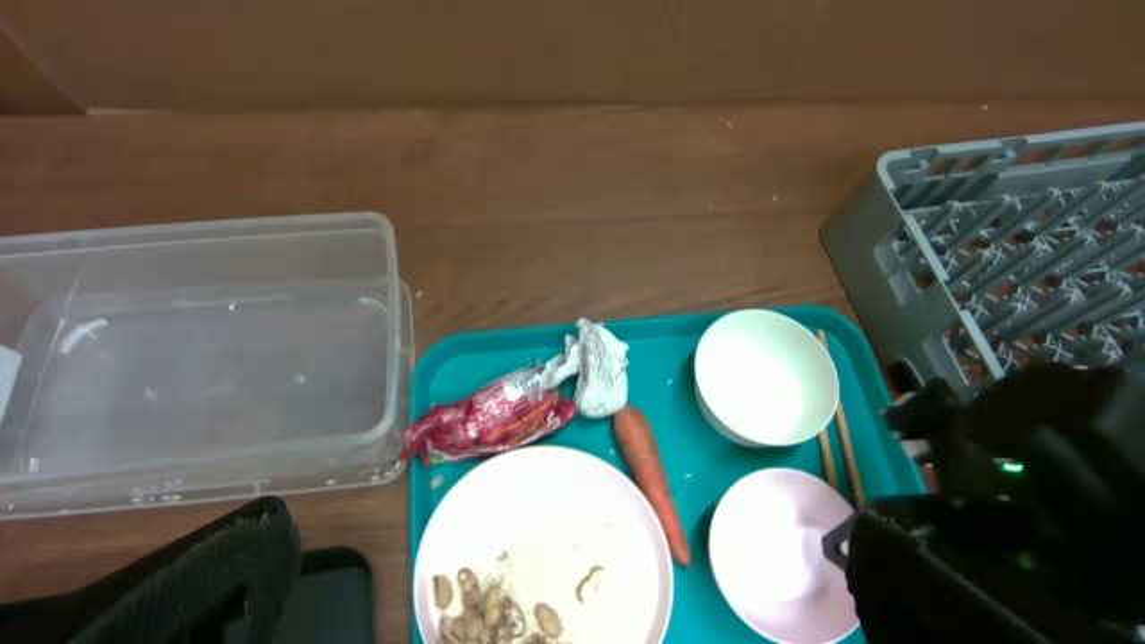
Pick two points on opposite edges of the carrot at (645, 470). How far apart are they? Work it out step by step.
Actual span ≈ 12.2 cm
Opposite edges: (624, 407), (675, 559)
Apparent span = sqrt((675 - 624)^2 + (559 - 407)^2) = 160 px
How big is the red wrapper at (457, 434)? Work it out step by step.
Actual span ≈ 13.0 cm
Opposite edges: (404, 459), (556, 391)
Apparent span = sqrt((556 - 404)^2 + (459 - 391)^2) = 167 px
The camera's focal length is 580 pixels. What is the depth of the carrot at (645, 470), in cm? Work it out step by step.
Distance from the camera = focal length * actual span / apparent span = 580 * 12.2 / 160 = 44.2 cm
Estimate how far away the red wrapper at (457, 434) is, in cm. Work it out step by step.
Distance from the camera = focal length * actual span / apparent span = 580 * 13.0 / 167 = 45.1 cm
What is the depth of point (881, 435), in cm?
50.5
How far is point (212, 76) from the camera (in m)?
0.60
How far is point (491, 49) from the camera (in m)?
0.60
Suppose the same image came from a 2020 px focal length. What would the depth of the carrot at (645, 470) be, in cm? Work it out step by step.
Distance from the camera = focal length * actual span / apparent span = 2020 * 12.2 / 160 = 154.0 cm
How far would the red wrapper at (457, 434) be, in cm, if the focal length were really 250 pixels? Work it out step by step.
Distance from the camera = focal length * actual span / apparent span = 250 * 13.0 / 167 = 19.5 cm
